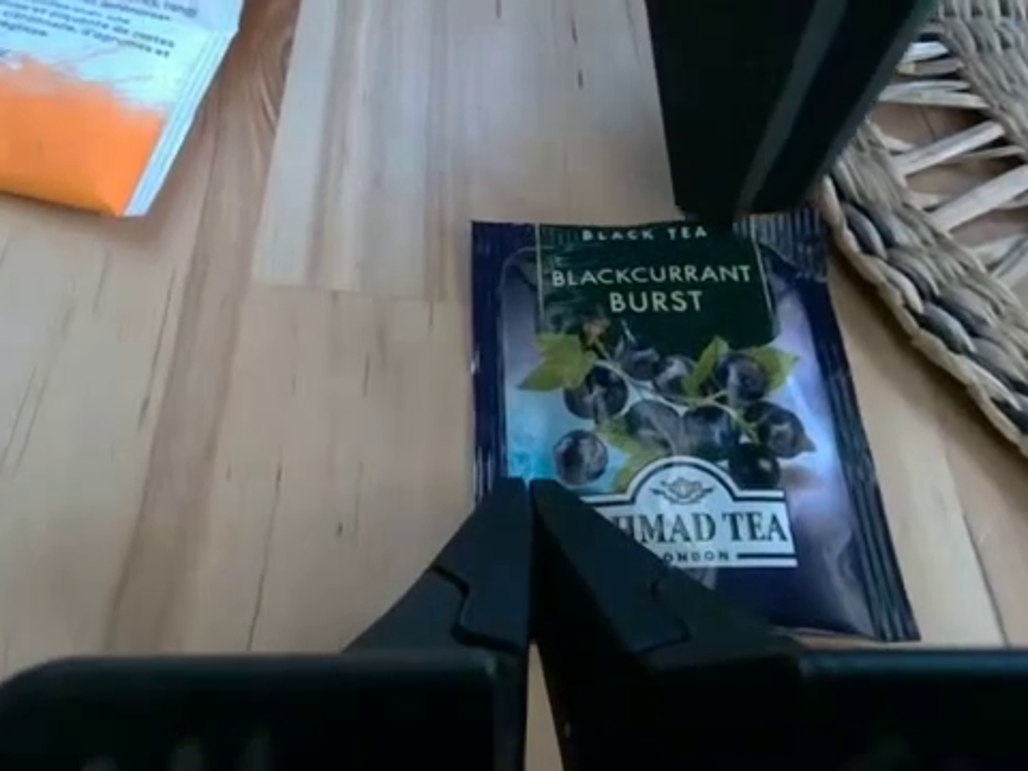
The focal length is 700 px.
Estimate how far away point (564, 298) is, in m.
0.119
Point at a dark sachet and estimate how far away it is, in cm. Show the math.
Position in the image: (664, 386)
Edges: (475, 440), (860, 424)
Size in the image = sqrt((860 - 475)^2 + (440 - 424)^2) = 385 px
Physical size: about 6.5 cm
Distance from the camera = focal length * physical size / size in the image = 700 * 6.5 / 385 = 11.8 cm
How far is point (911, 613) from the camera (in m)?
0.105
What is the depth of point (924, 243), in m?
0.127
